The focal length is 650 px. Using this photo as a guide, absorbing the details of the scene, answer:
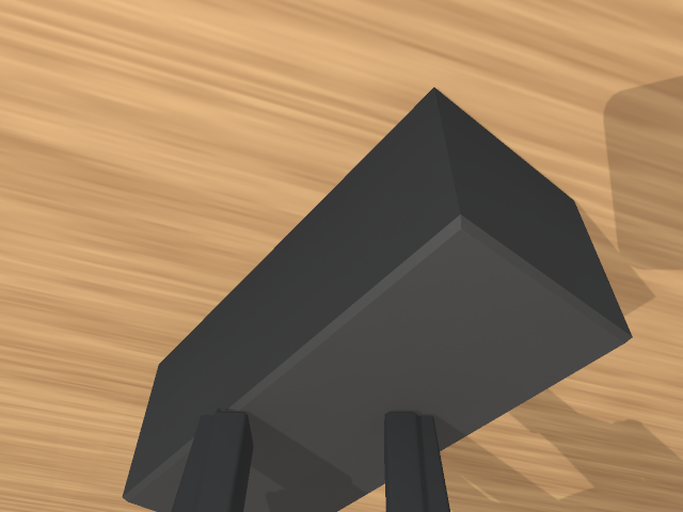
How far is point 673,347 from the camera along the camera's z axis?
18.2 centimetres

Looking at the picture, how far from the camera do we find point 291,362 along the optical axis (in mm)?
120

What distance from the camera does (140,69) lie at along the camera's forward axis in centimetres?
12.7

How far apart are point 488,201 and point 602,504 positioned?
0.182m

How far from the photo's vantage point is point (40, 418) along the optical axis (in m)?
0.208

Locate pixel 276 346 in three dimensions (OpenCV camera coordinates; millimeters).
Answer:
(-13, 18, 128)

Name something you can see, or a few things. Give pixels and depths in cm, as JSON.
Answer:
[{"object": "block", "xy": [387, 319], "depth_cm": 11.2}]

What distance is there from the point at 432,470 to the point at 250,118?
78mm

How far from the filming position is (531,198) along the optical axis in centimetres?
12.6

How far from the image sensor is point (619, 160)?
14.0 cm

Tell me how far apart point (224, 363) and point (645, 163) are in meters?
0.102

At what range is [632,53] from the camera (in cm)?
12.4

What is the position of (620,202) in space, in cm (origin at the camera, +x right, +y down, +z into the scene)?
(6.4, -1.2, 14.8)

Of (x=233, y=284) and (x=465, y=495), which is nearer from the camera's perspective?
(x=233, y=284)

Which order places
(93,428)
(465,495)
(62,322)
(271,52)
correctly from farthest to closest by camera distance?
(465,495)
(93,428)
(62,322)
(271,52)

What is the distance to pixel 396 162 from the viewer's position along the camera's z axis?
125 millimetres

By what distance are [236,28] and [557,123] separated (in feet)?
0.222

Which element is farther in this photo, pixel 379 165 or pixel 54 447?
pixel 54 447
